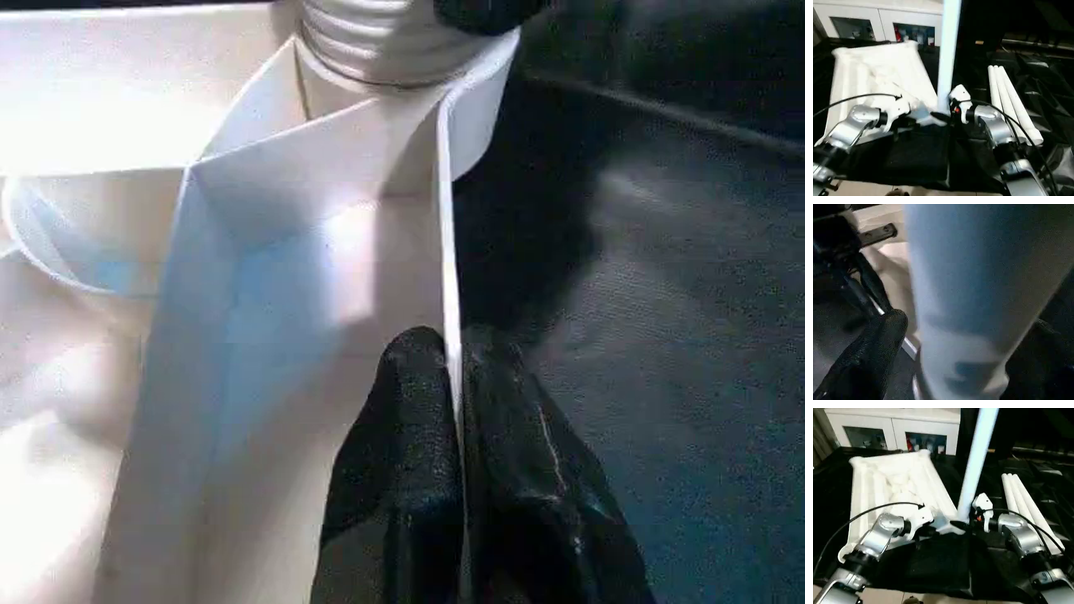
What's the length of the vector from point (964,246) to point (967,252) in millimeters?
2 millimeters
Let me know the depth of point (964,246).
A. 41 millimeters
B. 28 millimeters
A
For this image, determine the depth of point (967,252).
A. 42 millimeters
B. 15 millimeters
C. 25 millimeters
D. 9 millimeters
A
